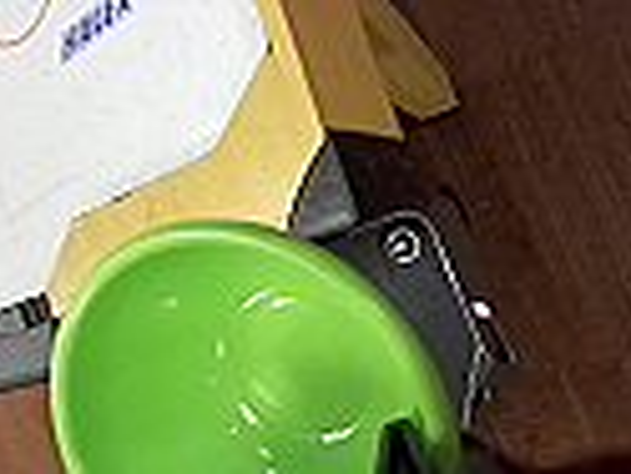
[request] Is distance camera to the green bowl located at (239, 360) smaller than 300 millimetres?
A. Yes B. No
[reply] A
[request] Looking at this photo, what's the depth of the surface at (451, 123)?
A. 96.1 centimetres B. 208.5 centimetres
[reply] A
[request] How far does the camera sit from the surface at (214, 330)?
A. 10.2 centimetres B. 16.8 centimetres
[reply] B
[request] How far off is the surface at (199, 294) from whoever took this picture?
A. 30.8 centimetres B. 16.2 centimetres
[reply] B
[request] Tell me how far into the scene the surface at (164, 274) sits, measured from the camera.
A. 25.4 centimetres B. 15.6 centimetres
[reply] B
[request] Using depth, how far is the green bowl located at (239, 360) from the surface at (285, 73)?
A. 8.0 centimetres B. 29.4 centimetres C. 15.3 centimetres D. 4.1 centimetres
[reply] C
